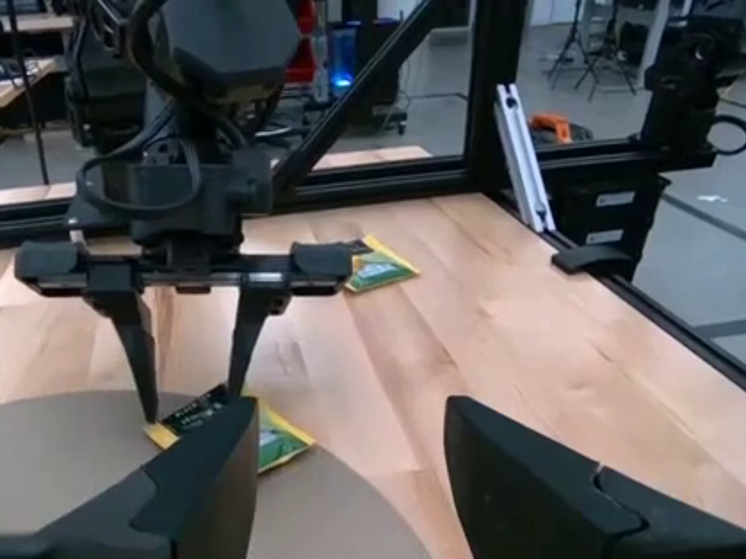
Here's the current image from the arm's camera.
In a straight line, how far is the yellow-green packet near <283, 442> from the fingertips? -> About 0.202 m from the yellow-green packet near <283, 442>.
